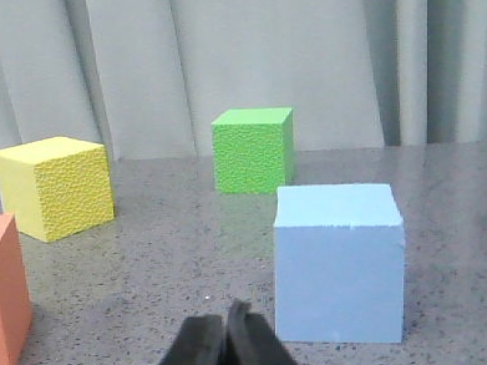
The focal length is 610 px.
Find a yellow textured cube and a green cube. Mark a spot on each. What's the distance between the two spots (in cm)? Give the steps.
Yellow textured cube: pixel (54, 181), depth ≈ 43.7 cm
Green cube: pixel (253, 140), depth ≈ 50.2 cm
Difference in the image plane ≈ 15.0 cm
Depth difference = 50.2 - 43.7 = 6.5 cm
Distance = √(difference in the image plane² + depth difference²) = √(15.0² + 6.5²) = 16.3 cm
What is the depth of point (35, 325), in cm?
33.3
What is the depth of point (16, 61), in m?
0.62
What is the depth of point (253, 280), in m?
0.36
